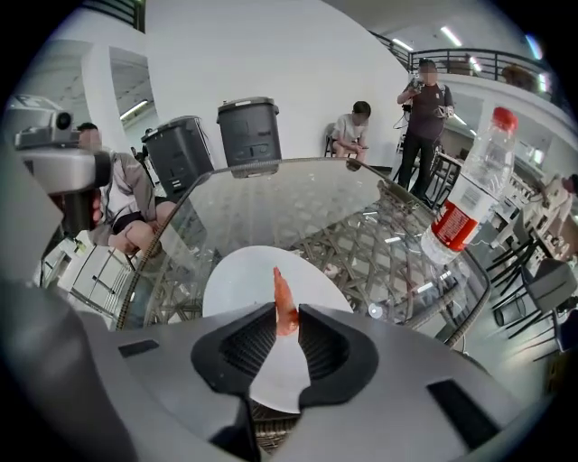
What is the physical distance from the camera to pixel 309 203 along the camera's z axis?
0.906ft

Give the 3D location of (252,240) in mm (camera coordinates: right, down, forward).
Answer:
(-60, 10, 211)

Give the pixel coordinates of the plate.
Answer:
(230, 280)

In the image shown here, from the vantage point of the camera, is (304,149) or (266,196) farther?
(304,149)

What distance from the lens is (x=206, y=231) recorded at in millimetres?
227

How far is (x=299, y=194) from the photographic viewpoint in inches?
11.94

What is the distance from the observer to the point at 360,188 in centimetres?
32.5

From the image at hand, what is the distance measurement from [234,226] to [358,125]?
5.549 feet

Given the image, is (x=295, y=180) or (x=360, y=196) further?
(x=295, y=180)

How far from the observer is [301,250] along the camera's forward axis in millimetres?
195

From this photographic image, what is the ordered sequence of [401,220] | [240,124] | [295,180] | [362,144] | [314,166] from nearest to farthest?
[401,220]
[295,180]
[314,166]
[240,124]
[362,144]

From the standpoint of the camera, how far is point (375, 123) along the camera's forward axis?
1.545 meters

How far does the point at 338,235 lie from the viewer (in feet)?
0.693

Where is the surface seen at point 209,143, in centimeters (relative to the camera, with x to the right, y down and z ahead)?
(-99.3, -111.4, 135.6)

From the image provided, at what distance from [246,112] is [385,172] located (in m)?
2.462

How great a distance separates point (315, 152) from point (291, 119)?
584 mm

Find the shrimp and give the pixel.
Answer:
(282, 293)

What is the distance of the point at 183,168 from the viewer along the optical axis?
103.2 cm

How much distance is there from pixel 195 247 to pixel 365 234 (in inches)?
11.22
